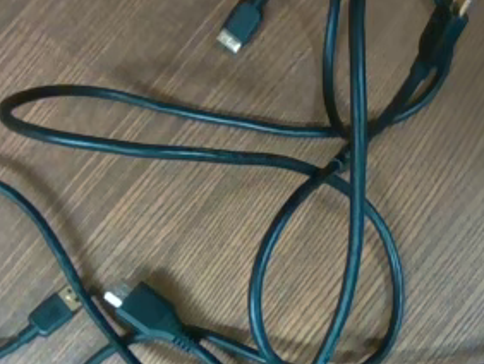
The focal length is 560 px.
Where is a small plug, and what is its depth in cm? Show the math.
Position in the image: (244, 21)
Endpoints: (226, 46), (254, 5)
Span in the image = √((254 - 226)² + (46 - 5)²) = 50 px
Real span ≈ 2.6 cm
Depth = focal length × real span / span in the image = 560 × 2.6 / 50 = 29.1 cm
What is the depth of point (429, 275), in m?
0.287
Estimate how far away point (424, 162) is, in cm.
29.5
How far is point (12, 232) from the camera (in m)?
0.303
